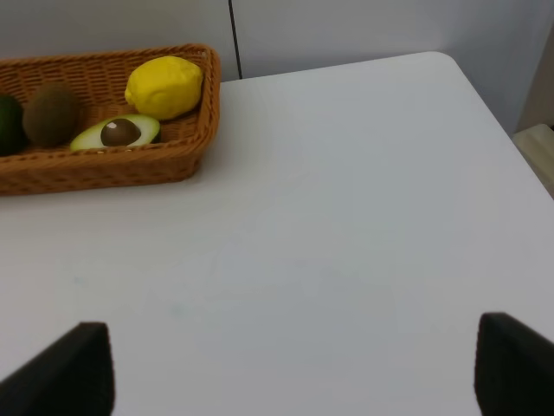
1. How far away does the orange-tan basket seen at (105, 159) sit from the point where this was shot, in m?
0.50 metres.
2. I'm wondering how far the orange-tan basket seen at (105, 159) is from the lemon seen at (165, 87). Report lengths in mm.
127 millimetres.
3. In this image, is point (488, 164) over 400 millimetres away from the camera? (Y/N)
Y.
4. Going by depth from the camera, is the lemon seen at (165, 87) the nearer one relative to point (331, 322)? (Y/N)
N.
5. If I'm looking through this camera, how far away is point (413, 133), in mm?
581 millimetres.
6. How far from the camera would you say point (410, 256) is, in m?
0.47 metres.
